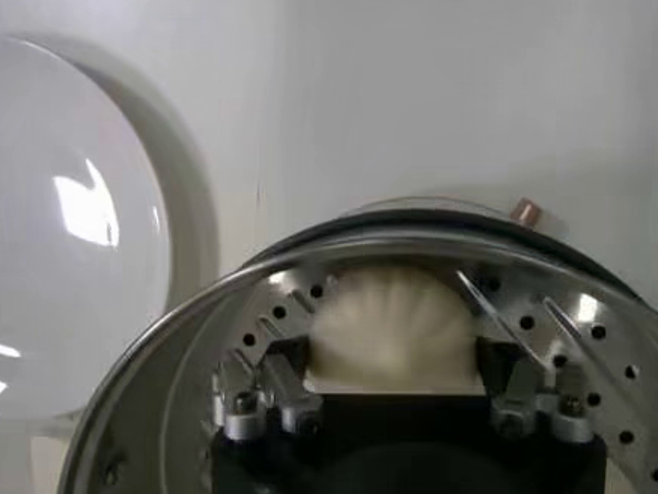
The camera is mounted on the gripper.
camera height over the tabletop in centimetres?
38.2 centimeters
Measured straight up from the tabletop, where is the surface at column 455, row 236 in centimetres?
21.3 centimeters
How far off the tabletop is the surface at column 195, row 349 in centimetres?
15.5 centimeters
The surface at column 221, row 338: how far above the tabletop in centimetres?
15.0 centimeters
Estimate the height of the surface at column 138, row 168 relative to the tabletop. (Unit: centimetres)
2.2 centimeters
